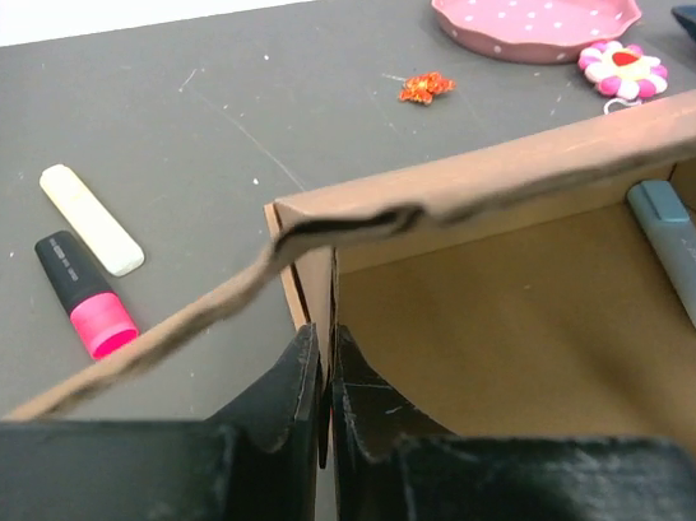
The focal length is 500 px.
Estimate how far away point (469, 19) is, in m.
0.495
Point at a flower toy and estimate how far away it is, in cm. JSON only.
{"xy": [630, 75], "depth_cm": 40.6}
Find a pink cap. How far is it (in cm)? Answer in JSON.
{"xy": [103, 324], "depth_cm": 26.4}
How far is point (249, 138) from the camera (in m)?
0.395
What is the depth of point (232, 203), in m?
0.347
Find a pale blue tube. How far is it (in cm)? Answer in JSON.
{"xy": [690, 263], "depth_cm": 25.3}
